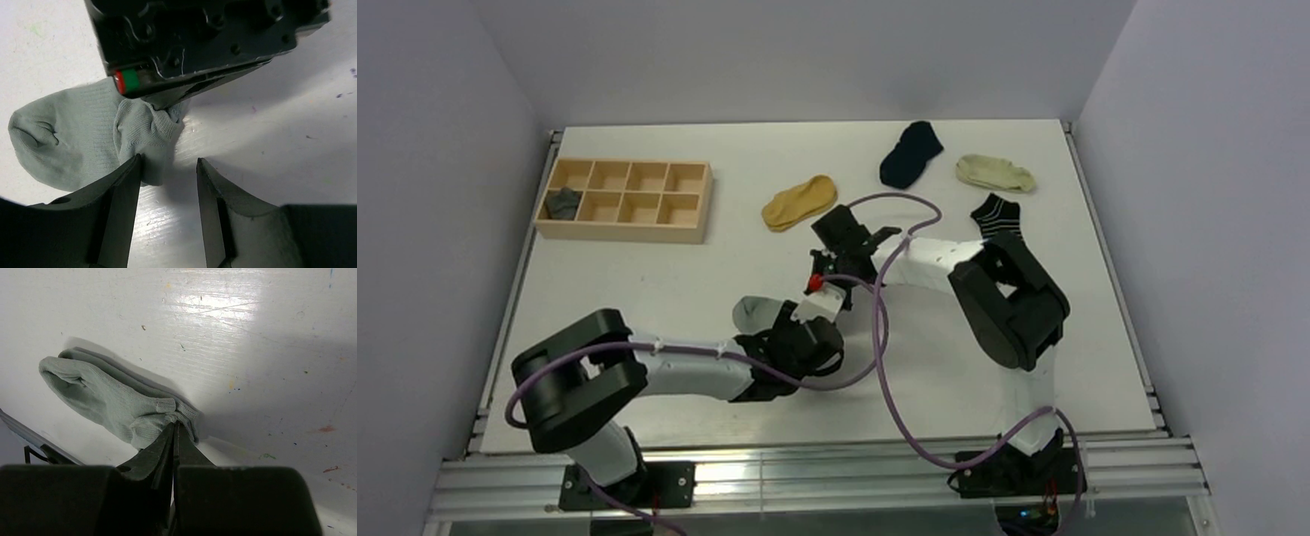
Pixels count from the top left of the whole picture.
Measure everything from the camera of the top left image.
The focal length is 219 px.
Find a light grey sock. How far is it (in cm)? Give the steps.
Location: (67, 139)
Endpoints: (10, 140), (181, 128)
Apparent size = √((181 - 10)² + (140 - 128)²) = 171 px
Physical size ≈ 12.7 cm
Depth = focal length · physical size / apparent size = 219 · 12.7 / 171 = 16.3 cm
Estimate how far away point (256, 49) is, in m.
0.067
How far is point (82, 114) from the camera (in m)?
0.164
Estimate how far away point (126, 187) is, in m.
0.107
